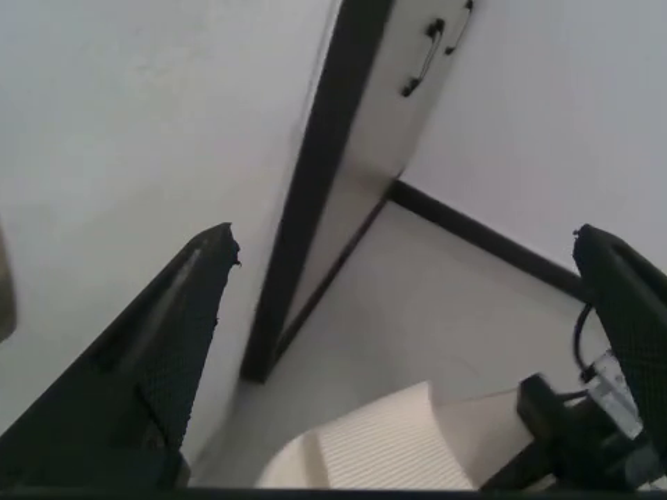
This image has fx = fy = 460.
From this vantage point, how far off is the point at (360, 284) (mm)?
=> Estimated at 923 mm.
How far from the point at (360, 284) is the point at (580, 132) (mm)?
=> ~559 mm
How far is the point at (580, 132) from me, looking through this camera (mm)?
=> About 902 mm from the camera.
